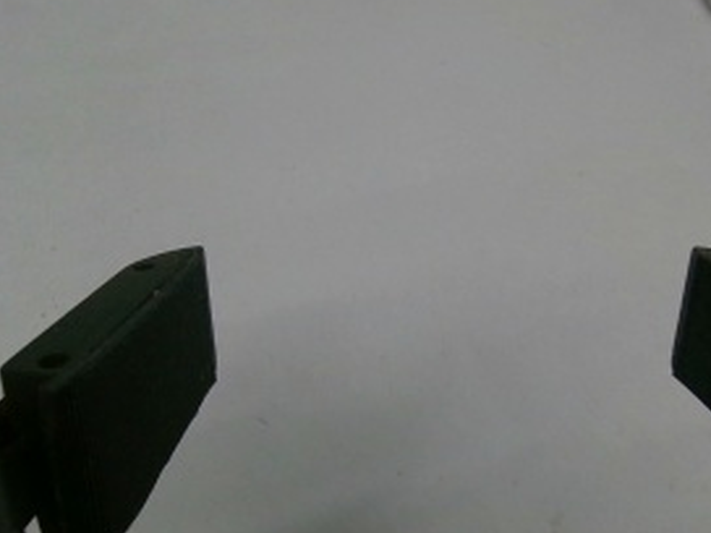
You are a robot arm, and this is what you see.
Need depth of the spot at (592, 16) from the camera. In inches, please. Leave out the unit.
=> 11
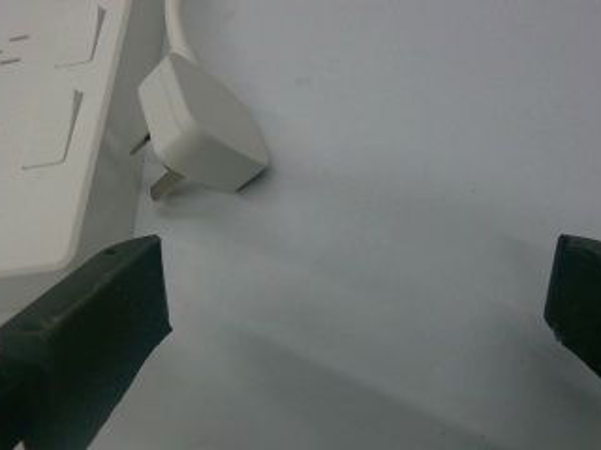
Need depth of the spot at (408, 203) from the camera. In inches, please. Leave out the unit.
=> 5
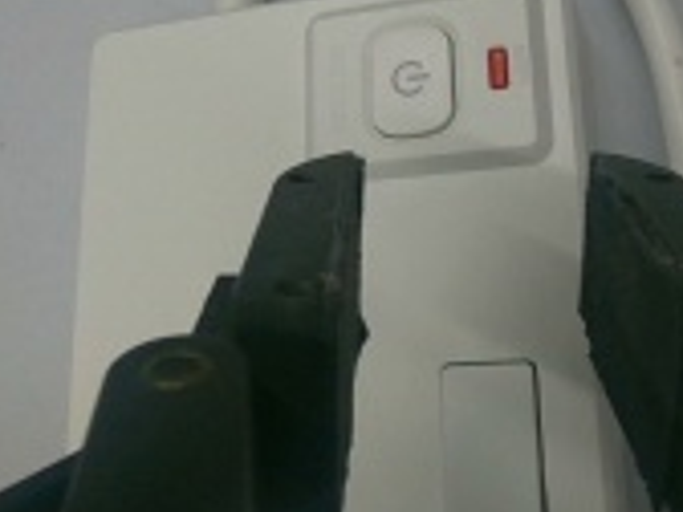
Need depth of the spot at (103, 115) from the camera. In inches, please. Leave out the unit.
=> 6
